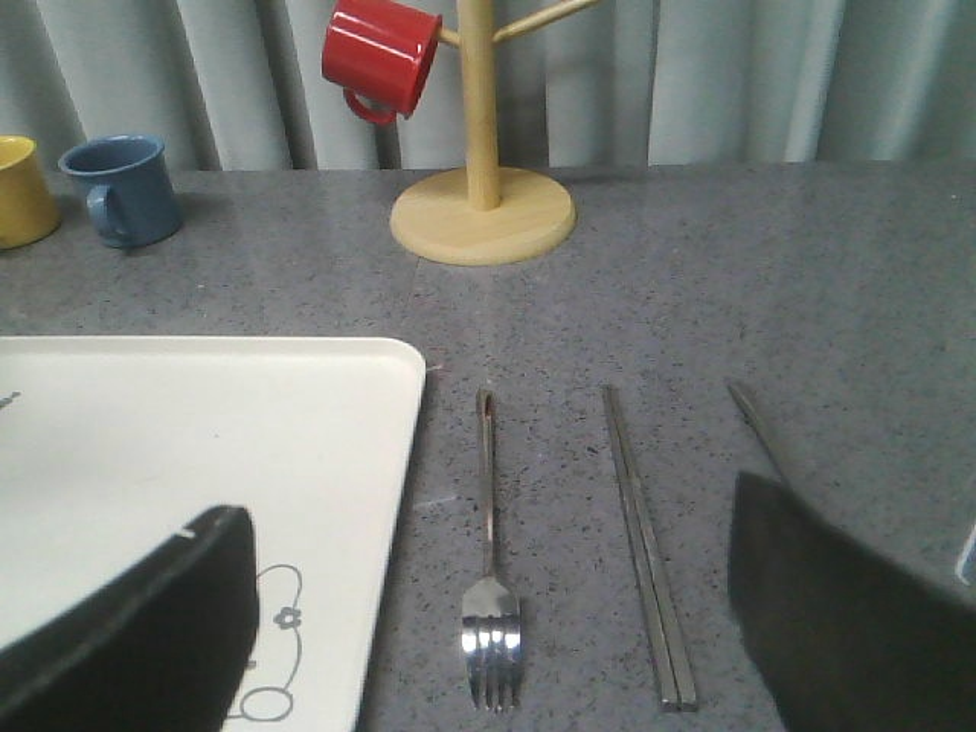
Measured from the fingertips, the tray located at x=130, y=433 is 0.37 m away.
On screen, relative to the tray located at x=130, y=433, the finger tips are lower.
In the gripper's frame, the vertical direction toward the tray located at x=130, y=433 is down.
